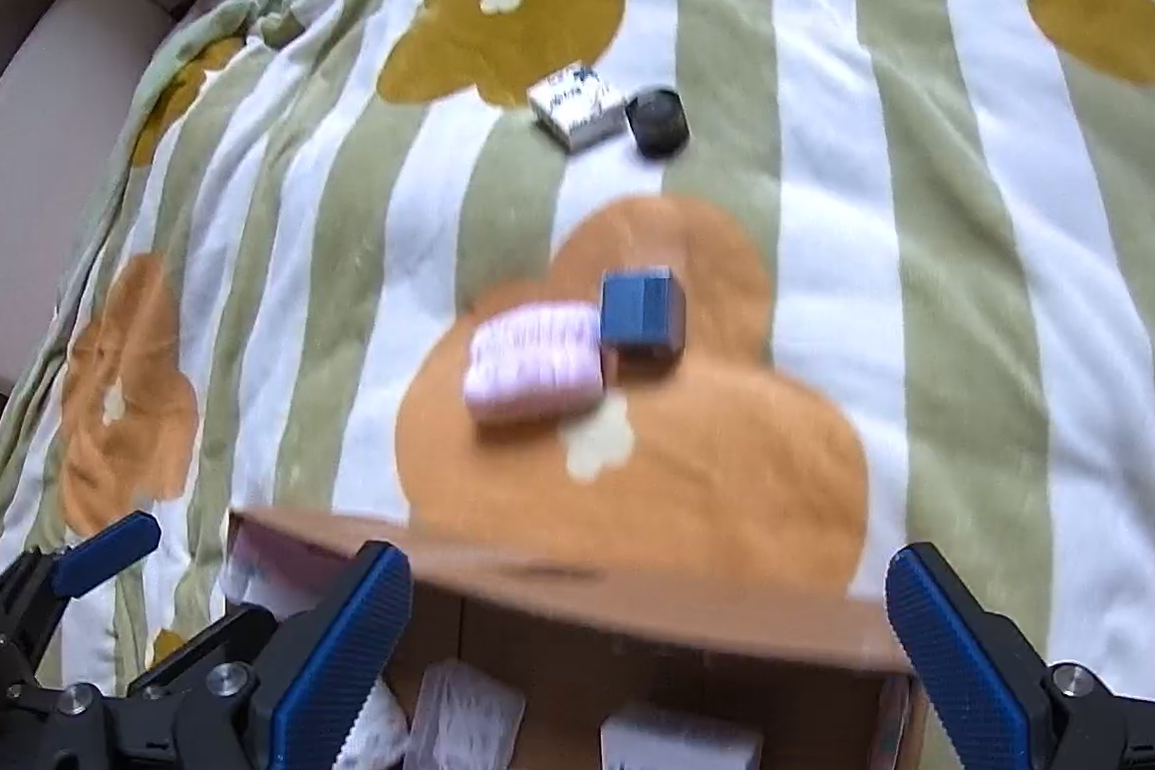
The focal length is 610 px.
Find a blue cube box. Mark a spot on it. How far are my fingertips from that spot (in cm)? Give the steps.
Where the fingertips would meet: pixel (647, 554), depth ~ 12.9 cm
Blue cube box: pixel (640, 310), depth ~ 31.3 cm
Ahead = object depth - fingertip depth = 31.3 - 12.9 = 18.4 cm
Right of the fingertips ~ -0.2 cm
Down from the fingertips ~ -7.5 cm
Distance = sqrt(ahead**2 + right**2 + down**2) = sqrt(18.4**2 + (-0.2)**2 + (-7.5)**2) = 19.9 cm
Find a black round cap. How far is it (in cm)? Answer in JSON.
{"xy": [659, 122], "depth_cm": 35.0}
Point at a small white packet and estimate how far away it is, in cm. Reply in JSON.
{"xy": [575, 103], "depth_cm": 37.4}
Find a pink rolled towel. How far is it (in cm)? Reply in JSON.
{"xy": [534, 362], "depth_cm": 31.4}
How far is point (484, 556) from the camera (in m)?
0.270
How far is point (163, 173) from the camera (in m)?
0.450
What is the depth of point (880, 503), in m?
0.259
